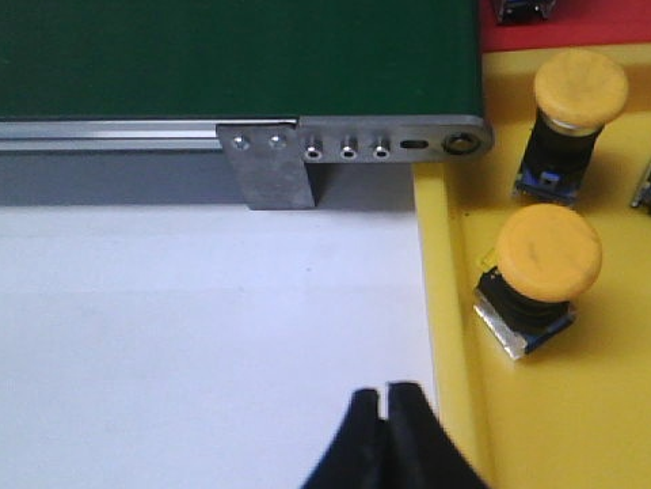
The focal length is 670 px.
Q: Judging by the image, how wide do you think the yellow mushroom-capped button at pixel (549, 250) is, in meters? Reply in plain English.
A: That'd be about 0.037 meters.
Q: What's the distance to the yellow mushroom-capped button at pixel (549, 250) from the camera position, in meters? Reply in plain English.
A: The yellow mushroom-capped button at pixel (549, 250) sits about 0.237 meters away.
